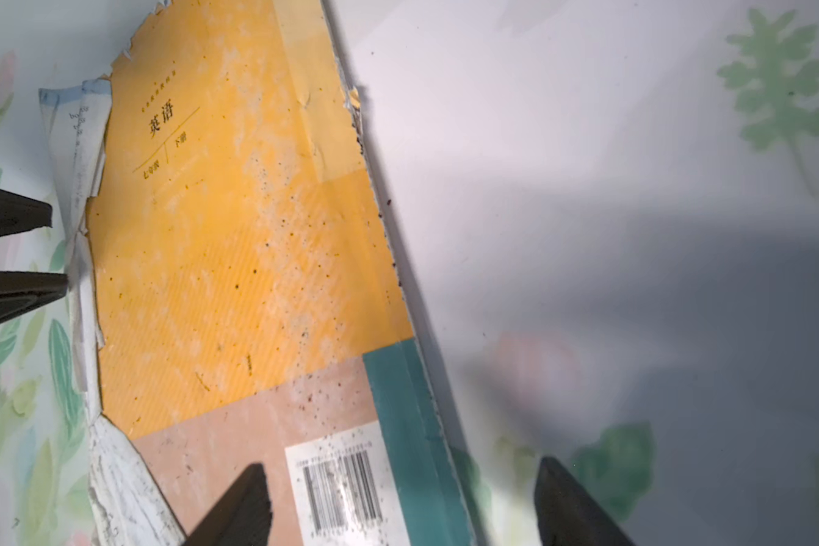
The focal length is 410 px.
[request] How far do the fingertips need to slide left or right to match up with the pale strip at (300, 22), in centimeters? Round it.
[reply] Left: 4 cm
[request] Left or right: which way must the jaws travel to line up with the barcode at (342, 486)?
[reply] Left
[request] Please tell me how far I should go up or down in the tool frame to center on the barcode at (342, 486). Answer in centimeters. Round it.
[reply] Down: 5 cm
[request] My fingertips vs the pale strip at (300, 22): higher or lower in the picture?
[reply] Lower
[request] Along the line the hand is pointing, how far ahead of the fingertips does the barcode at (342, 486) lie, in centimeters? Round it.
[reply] 3 cm
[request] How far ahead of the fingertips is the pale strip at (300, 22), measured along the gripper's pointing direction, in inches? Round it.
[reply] 5 in
